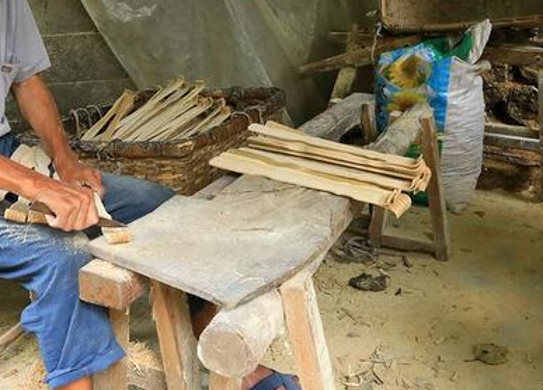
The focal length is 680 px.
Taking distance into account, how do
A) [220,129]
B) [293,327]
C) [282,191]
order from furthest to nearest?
[220,129] > [282,191] > [293,327]

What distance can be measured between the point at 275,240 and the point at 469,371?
1.17 metres

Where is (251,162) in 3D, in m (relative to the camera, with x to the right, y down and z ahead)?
(-0.07, -0.11, 2.33)

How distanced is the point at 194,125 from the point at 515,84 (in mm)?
2585

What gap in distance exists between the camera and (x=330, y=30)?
4511mm

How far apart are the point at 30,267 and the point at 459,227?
8.43 feet

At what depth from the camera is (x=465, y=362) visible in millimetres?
2646

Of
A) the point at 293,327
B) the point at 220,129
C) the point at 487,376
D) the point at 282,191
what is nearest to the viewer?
the point at 293,327

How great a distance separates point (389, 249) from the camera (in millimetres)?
3565

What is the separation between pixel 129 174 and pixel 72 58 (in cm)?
131

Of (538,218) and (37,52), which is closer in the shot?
(37,52)

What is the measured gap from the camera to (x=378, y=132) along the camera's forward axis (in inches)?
150

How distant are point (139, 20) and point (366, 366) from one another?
2231mm

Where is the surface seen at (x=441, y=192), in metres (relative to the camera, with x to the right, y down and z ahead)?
(0.80, -0.01, 3.30)

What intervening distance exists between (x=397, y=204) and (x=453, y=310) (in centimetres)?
114

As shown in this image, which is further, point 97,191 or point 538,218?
point 538,218

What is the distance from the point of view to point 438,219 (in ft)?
11.0

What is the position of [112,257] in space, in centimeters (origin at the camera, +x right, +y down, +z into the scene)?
(-41, 16, 174)

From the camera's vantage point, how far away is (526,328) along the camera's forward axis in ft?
9.41

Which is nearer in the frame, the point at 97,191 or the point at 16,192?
the point at 16,192

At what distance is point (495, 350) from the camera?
272 centimetres

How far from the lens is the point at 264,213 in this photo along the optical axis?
6.61ft

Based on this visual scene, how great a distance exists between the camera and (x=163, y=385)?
2170 mm
